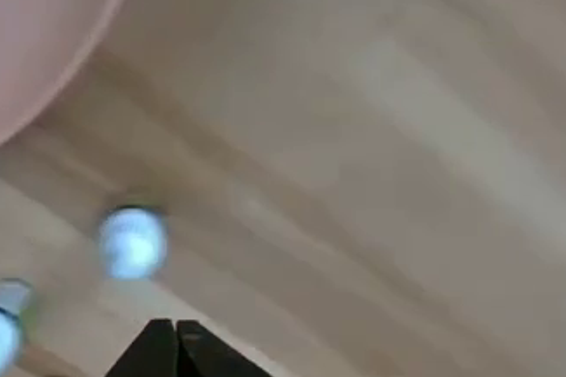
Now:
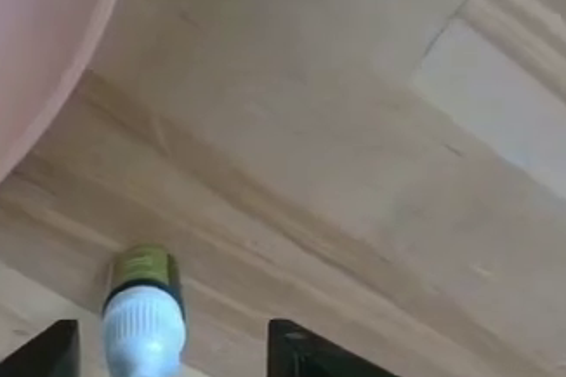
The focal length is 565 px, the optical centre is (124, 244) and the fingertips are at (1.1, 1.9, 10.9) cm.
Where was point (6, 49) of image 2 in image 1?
[43, 25]
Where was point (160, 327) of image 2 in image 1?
[144, 236]
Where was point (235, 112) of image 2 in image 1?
[217, 89]
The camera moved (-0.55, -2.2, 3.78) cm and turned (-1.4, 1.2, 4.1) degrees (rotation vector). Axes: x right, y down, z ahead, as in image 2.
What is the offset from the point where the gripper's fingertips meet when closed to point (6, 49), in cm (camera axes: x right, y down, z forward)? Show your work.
Same point in image 1: (43, 25)
Lens distortion: small
With the camera's turn undone = (43, 25) rotated by (1.4, -1.2, -4.1) degrees = (14, 15)
Disparity in y = 15 - 49 = -34 px
Pixels from centre = 15 - 244 = -229 px
Depth = (focal length × move down - pixels from centre × move ahead) / disparity = (565 × (-2.2) - (-229) × 3.78) / (-34) = (-1243 - (-865.62)) / (-34) = -377.38 / (-34) = 11.1 cm
Right of the camera = (x - centre x) × depth / focal length = (6 - 124) × 11.1 / 565 = -2.3 cm
Down from the camera = (y - centre y) × depth / focal length = (49 - 244) × 11.1 / 565 = -3.8 cm
From the fingertips = (right, down, depth) - fingertips = (-2.3, -3.8, 11.1) - (1.1, 1.9, 10.9) = (-3.4, -5.7, 0.2) cm
Is that point where the fingertips would close? no
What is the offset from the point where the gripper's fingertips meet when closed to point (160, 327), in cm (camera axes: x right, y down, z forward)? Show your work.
Same point in image 1: (144, 236)
Lens distortion: small
With the camera's turn undone = (144, 236) rotated by (1.4, -1.2, -4.1) degrees = (131, 221)
Disparity in y = 221 - 327 = -106 px
Pixels from centre = 221 - 244 = -23 px
Depth = (focal length × move down - pixels from centre × move ahead) / disparity = (565 × (-2.2) - (-23) × 3.78) / (-106) = (-1243 - (-86.94)) / (-106) = -1156.06 / (-106) = 10.9 cm
Right of the camera = (x - centre x) × depth / focal length = (160 - 124) × 10.9 / 565 = 0.7 cm
Down from the camera = (y - centre y) × depth / focal length = (327 - 244) × 10.9 / 565 = 1.6 cm
From the fingertips = (right, down, depth) - fingertips = (0.7, 1.6, 10.9) - (1.1, 1.9, 10.9) = (-0.4, -0.3, 0.0) cm
Is that point where the fingertips would close? yes
